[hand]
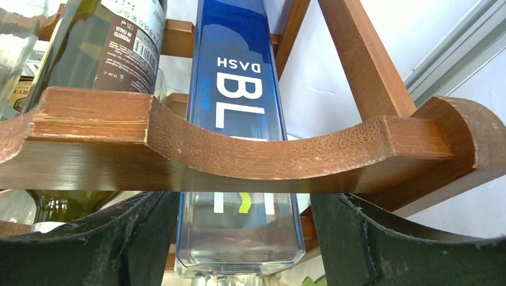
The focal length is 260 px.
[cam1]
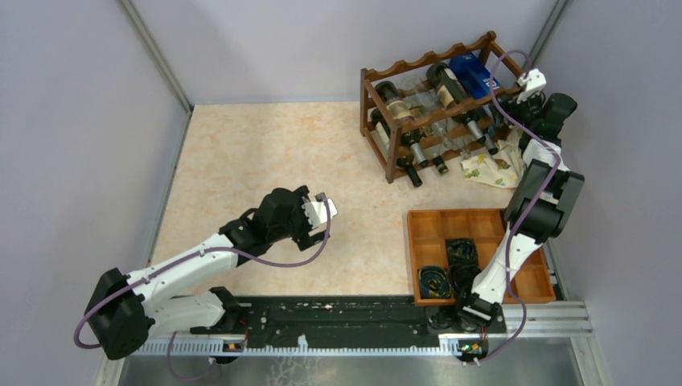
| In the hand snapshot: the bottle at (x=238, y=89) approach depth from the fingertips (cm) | 5.8 |
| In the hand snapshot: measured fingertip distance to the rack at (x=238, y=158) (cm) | 6.2 |
